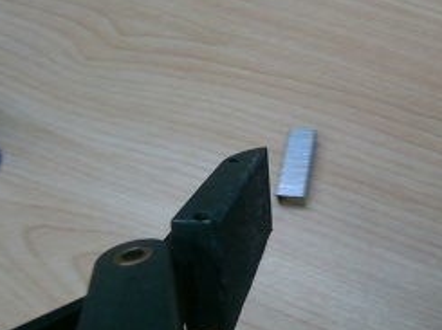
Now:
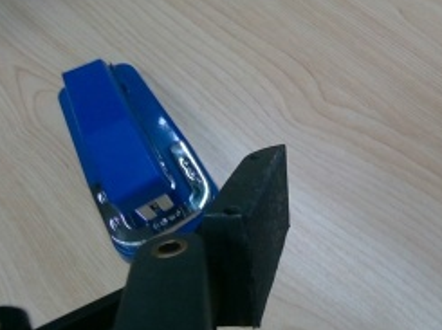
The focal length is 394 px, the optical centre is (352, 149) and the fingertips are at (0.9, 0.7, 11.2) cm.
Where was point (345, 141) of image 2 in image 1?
[145, 65]
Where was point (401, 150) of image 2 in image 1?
[208, 58]
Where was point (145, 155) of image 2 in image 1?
out of view
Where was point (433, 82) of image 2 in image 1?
out of view
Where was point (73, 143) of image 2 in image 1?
out of view
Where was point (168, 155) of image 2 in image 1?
out of view
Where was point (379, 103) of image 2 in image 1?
[182, 24]
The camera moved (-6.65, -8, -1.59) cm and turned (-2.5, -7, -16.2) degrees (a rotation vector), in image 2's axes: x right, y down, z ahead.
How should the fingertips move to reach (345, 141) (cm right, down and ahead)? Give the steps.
Match in image 1: (145, 65)
Lens distortion: small
With the camera's turn undone = (145, 65) rotated by (2.5, 7, 16.2) degrees = (232, 6)
Parallax in y = 6 - 141 = -135 px
Pixels from centre = 6 - 149 = -143 px
Depth = (focal length * move down - pixels from centre * move ahead) / parallax = (394 * (-8) - (-143) * (-1.59)) / (-135) = (-3152 - 227.37) / (-135) = -3379.37 / (-135) = 25.0 cm
Right of the camera = (x - centre x) * depth / focal length = (345 - 352) * 25.0 / 394 = -0.4 cm
Down from the camera = (y - centre y) * depth / focal length = (141 - 149) * 25.0 / 394 = -0.5 cm
Offset = (right, down, depth) - fingertips = (-0.4, -0.5, 25.0) - (0.9, 0.7, 11.2) = (-1.3, -1.2, 13.8) cm
Between the fingers? no
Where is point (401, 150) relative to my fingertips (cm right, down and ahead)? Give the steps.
Match in image 1: (208, 58)
Lens distortion: small
With the camera's turn undone = (208, 58) rotated by (2.5, 7, 16.2) degrees = (291, 14)
Parallax in y = 14 - 150 = -136 px
Pixels from centre = 14 - 149 = -135 px
Depth = (focal length * move down - pixels from centre * move ahead) / parallax = (394 * (-8) - (-135) * (-1.59)) / (-136) = (-3152 - 214.65) / (-136) = -3366.65 / (-136) = 24.8 cm
Right of the camera = (x - centre x) * depth / focal length = (401 - 352) * 24.8 / 394 = 3.1 cm
Down from the camera = (y - centre y) * depth / focal length = (150 - 149) * 24.8 / 394 = 0.1 cm
Offset = (right, down, depth) - fingertips = (3.1, 0.1, 24.8) - (0.9, 0.7, 11.2) = (2.2, -0.6, 13.6) cm
Between the fingers? no
